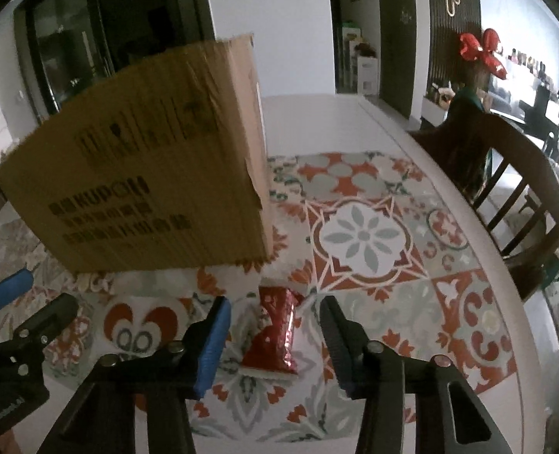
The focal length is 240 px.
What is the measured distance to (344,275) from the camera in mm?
166

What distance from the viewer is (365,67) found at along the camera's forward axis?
8.355 feet

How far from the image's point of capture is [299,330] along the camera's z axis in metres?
0.14

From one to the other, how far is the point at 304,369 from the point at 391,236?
128mm

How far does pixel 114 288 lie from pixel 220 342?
0.490 feet

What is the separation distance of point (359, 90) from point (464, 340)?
3.50m

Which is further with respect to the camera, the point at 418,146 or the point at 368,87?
the point at 368,87

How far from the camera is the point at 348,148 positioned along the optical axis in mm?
293

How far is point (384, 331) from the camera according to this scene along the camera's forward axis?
0.13 meters

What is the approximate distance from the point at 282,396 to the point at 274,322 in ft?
0.15

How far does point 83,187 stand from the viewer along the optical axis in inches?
4.36

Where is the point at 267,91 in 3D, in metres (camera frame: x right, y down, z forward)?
(-0.064, -0.744, 1.150)

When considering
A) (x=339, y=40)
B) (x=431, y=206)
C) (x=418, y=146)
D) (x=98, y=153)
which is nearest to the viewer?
(x=98, y=153)

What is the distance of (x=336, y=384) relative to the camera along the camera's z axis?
11.3cm

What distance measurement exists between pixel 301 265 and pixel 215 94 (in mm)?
130

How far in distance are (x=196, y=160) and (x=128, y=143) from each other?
0.125ft

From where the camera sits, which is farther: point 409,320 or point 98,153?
point 409,320

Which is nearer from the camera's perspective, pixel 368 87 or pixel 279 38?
pixel 279 38

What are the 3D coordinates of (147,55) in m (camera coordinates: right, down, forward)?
(-0.809, -1.084, 1.015)

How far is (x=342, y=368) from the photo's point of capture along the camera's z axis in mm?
72

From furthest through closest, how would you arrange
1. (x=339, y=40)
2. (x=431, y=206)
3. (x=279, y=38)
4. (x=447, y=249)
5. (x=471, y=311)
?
(x=339, y=40) > (x=279, y=38) > (x=431, y=206) > (x=447, y=249) > (x=471, y=311)

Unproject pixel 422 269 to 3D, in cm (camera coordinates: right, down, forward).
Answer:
(11.2, 3.2, 16.0)

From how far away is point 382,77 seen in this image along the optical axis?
2.52 m
